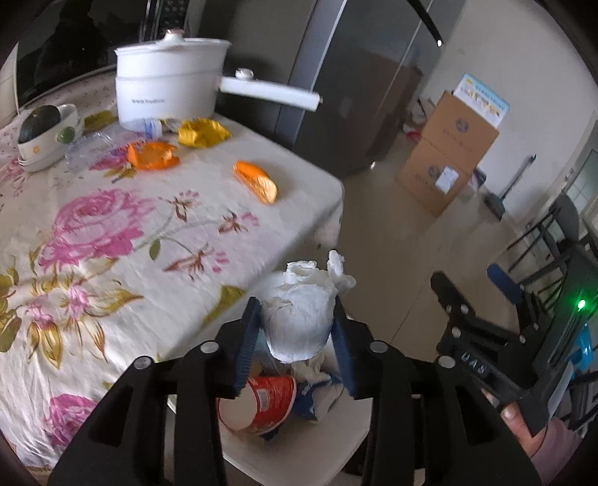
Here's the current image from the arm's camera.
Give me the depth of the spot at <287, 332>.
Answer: 10.7 cm
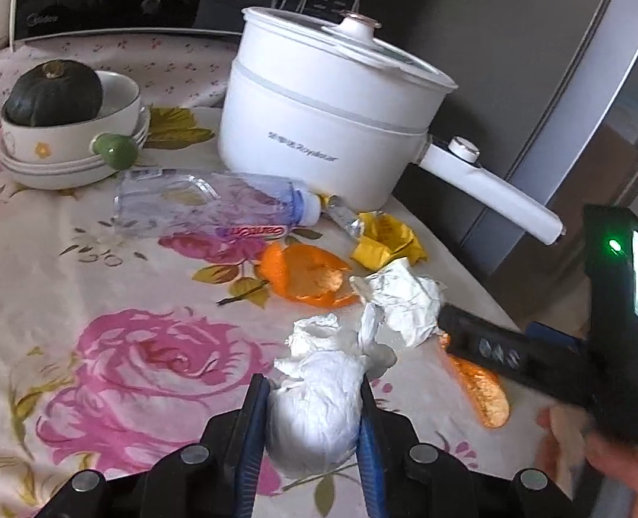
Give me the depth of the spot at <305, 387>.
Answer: 11.3 cm
